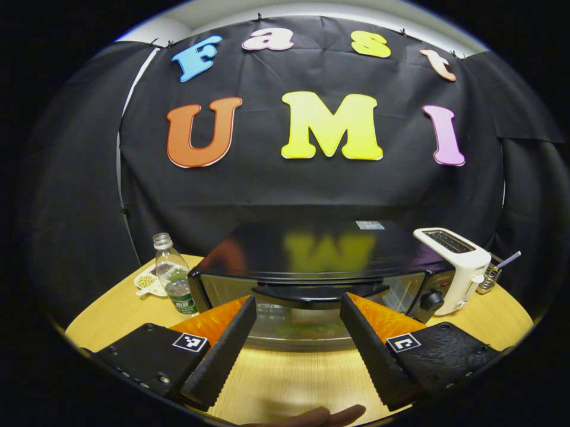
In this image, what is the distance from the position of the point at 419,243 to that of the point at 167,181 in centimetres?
74.4

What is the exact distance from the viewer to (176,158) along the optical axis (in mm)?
572

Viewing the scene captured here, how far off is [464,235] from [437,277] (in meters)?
0.637

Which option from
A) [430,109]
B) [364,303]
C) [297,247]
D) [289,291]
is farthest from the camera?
[430,109]

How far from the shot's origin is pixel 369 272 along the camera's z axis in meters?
0.164

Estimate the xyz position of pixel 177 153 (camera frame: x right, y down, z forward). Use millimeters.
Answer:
(-390, -244, 569)

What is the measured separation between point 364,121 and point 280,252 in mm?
565

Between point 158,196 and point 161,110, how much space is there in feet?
1.294

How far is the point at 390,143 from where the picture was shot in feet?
1.687

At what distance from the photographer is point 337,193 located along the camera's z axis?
1.845ft

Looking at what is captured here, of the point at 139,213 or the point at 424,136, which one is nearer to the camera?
the point at 424,136

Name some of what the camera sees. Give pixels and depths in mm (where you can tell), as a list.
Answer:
- clear water bottle [174,276]
- white toaster [470,273]
- food [304,328]
- small white dish [146,281]: 362 mm
- control knob [431,300]: 147 mm
- dark door handle [319,292]: 151 mm

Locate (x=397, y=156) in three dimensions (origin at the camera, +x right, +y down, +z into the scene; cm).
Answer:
(36.2, -21.4, 51.5)

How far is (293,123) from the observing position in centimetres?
54.8

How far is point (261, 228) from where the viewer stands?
0.325 metres

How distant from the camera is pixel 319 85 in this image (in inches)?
20.49

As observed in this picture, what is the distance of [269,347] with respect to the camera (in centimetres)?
22.0

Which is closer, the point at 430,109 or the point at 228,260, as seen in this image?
the point at 228,260
